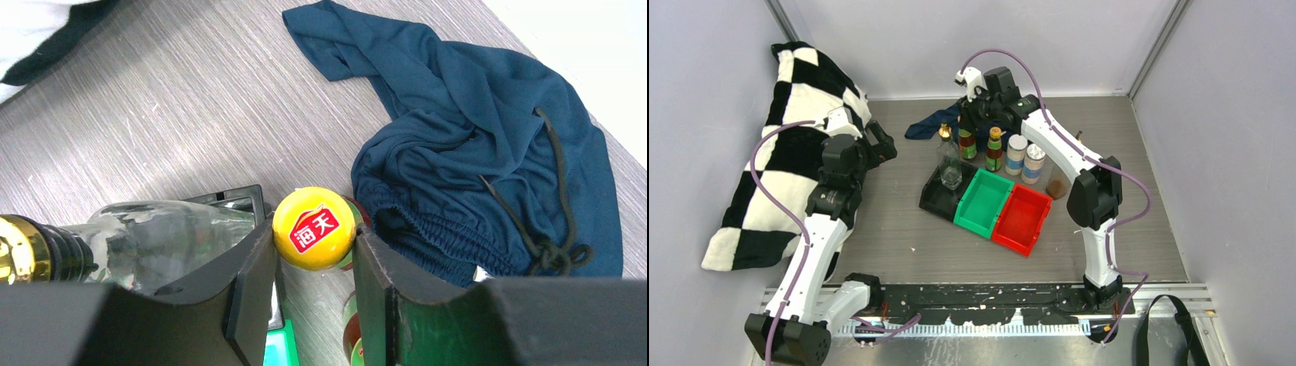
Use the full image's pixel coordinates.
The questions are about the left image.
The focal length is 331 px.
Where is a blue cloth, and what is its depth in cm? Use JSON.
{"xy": [473, 151], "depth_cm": 28.8}
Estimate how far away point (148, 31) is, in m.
0.392
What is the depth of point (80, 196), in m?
0.371
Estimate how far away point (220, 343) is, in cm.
6.3
